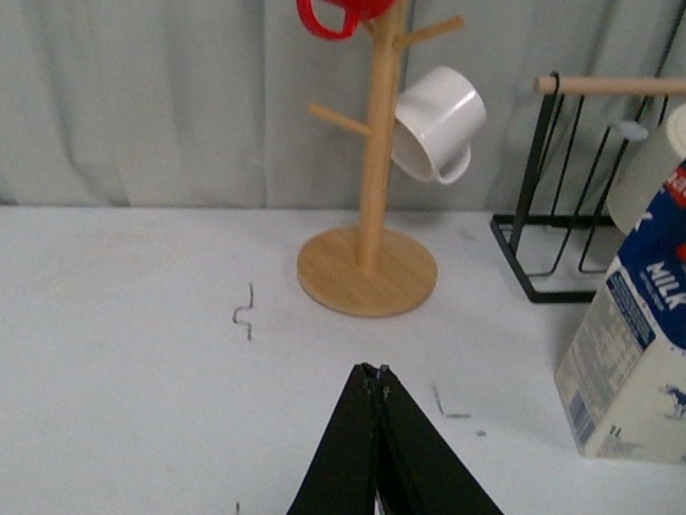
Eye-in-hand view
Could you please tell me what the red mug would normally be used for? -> It is normally used for drinking beverages such as coffee or tea.
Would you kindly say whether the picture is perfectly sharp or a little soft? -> The picture looks a little soft, with fine details slightly blurred.
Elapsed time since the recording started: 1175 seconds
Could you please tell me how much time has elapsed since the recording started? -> The elapsed time is 1175 seconds.
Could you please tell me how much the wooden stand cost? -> I'm sorry, but the photo doesn't show what the wooden stand cost, so I can't tell.
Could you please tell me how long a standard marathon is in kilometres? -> About 42.195 kilometres.
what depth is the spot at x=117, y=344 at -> Around 0.433 meters
